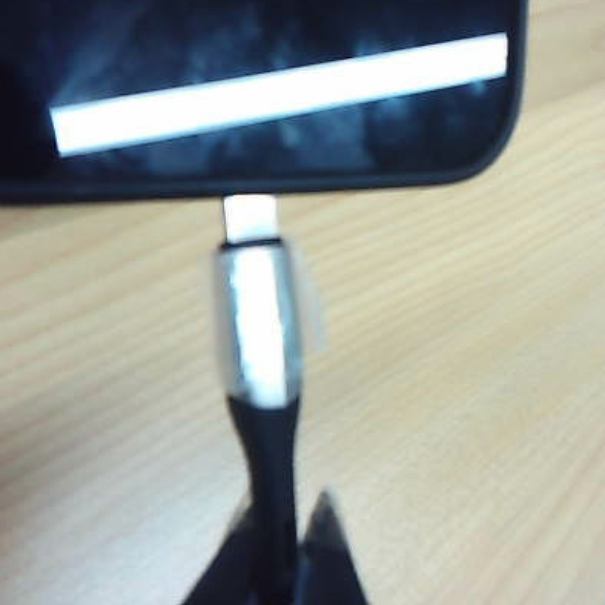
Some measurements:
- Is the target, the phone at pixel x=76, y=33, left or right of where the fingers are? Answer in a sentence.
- To bring the tool in line with the phone at pixel x=76, y=33, nudge it left.
